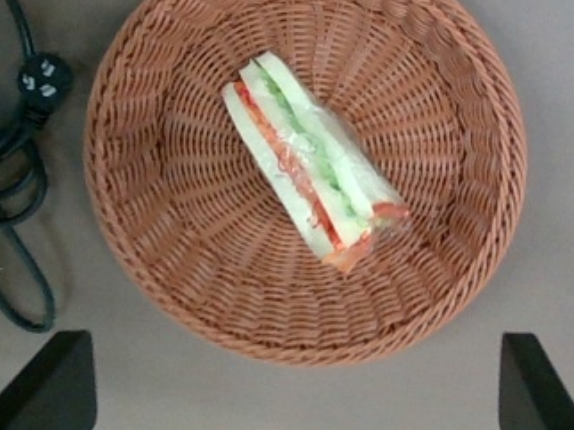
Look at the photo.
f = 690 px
**hand right of the round reddish-brown wicker basket at <173, 254>? Return a boolean.**
true

**What horizontal direction, left or right, takes the sandwich to the round reddish-brown wicker basket at <173, 254> in this picture?**
left

**Toward the round reddish-brown wicker basket at <173, 254> in the image: is the sandwich moved up or down?**
down

